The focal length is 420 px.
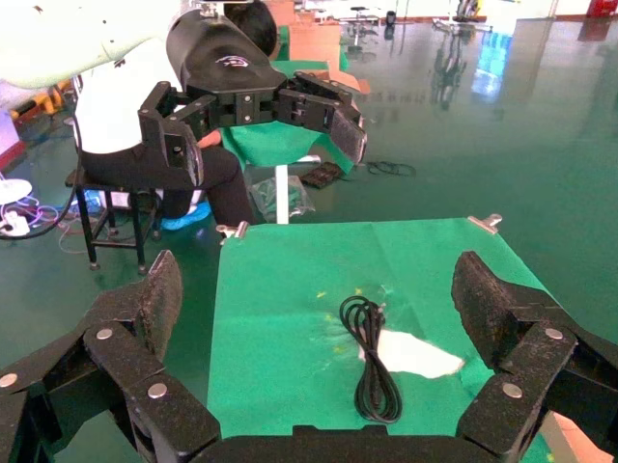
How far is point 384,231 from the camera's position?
36.22 inches

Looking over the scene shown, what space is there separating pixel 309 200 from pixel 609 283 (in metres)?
1.433

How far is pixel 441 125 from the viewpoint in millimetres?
3252

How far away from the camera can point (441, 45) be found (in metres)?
5.301

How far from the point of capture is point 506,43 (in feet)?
17.870

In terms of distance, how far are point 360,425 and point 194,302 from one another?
1307 mm

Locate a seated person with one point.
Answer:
(136, 126)

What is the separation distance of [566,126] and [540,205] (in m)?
1.334

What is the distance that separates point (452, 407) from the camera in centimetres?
56.9

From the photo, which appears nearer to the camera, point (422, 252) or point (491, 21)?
point (422, 252)

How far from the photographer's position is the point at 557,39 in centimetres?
562.2

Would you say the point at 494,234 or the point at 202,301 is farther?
the point at 202,301

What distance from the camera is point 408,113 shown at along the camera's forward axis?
3.488 metres

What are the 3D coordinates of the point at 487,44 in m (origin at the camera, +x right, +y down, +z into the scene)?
(2.205, -2.324, 5.349)

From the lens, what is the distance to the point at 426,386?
1.958ft

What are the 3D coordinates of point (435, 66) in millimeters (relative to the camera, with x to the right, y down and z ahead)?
(1344, -1779, 4601)

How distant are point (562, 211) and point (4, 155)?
3.544 meters

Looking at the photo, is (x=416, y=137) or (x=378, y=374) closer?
(x=378, y=374)
